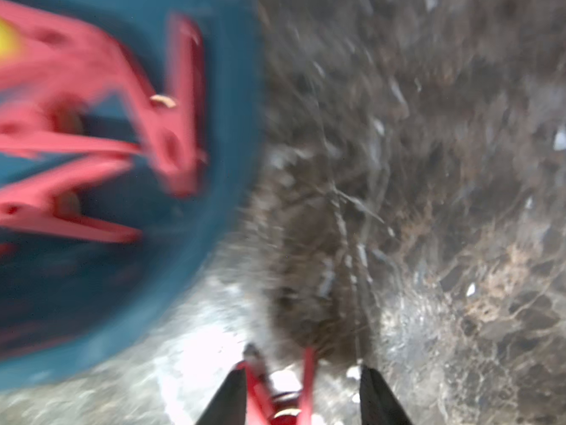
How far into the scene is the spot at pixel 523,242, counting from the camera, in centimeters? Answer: Roughly 10.5 cm.
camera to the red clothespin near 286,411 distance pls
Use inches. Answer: Approximately 4.7 in.
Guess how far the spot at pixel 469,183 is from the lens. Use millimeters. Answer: The spot at pixel 469,183 sits about 105 mm away.
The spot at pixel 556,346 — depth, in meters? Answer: Looks like 0.107 m.
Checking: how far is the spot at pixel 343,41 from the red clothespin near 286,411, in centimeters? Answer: Around 13.9 cm.
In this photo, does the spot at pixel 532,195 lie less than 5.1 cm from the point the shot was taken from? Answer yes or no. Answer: No.
